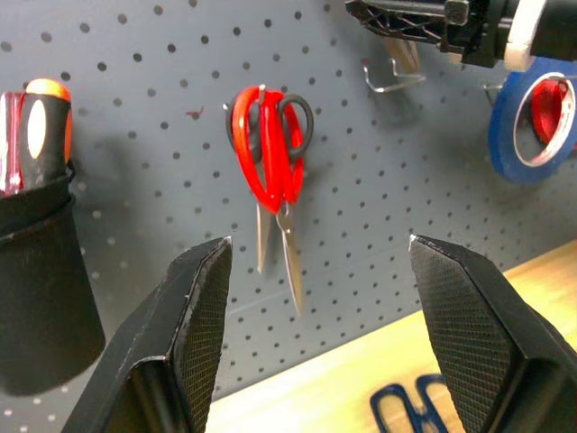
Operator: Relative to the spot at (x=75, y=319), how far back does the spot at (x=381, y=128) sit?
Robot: 4.4 inches
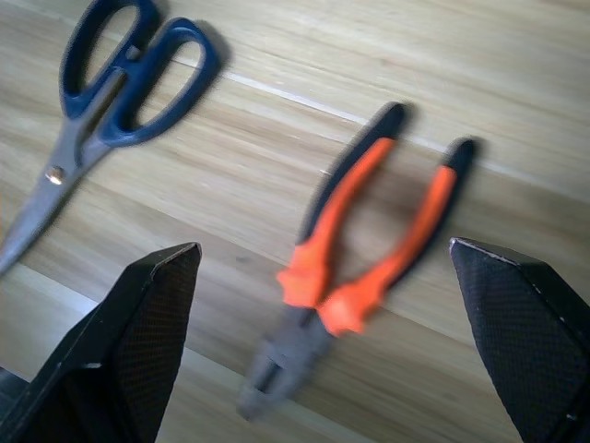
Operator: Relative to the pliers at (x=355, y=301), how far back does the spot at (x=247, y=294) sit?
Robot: 1.1 inches
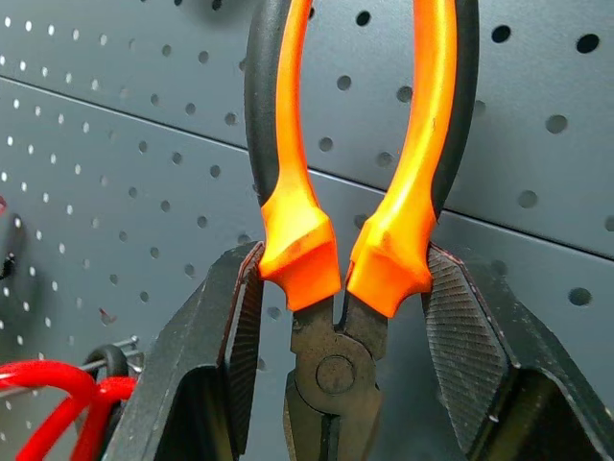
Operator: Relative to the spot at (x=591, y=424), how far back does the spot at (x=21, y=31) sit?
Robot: 7.3 inches
